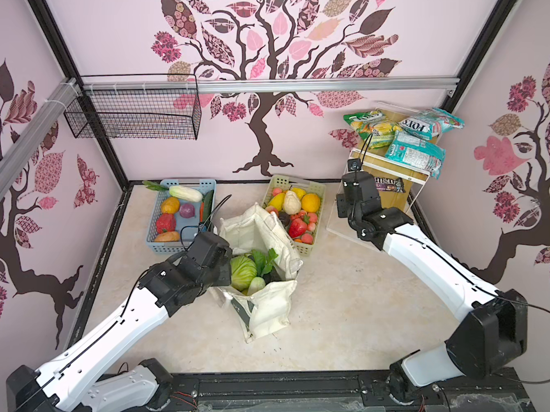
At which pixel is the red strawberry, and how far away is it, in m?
(298, 227), 1.037 m
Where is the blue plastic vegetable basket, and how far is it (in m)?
(180, 211), 1.094 m
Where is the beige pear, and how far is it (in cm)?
(292, 206), 105.1 cm
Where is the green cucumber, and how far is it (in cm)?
(207, 202), 107.0 cm
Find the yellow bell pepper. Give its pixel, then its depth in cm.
(171, 205), 108.2 cm
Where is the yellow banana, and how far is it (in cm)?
(277, 201), 109.6 cm
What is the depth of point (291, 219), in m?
1.07
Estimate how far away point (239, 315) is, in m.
0.80
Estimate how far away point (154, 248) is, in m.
0.98
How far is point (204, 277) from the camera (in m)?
0.56
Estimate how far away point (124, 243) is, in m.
1.04
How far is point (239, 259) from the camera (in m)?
0.88
